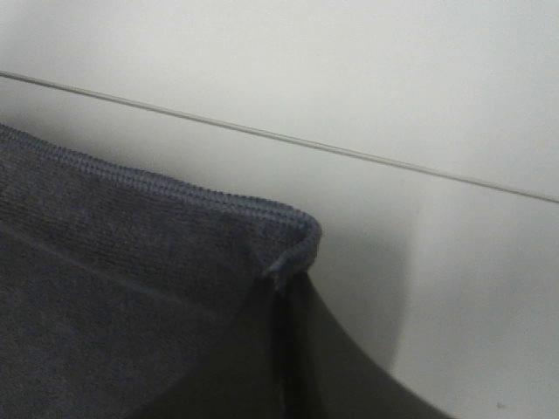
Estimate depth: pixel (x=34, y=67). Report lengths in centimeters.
29.5
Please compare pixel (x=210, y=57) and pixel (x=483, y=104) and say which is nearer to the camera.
pixel (x=483, y=104)
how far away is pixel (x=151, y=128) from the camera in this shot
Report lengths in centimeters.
26.2
